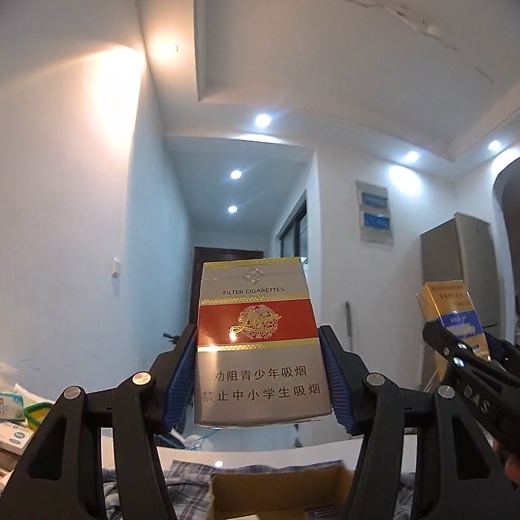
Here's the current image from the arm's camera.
the cardboard box located at column 259, row 367 how wide
I need it in m. Roughly is fine.
=> ~0.05m
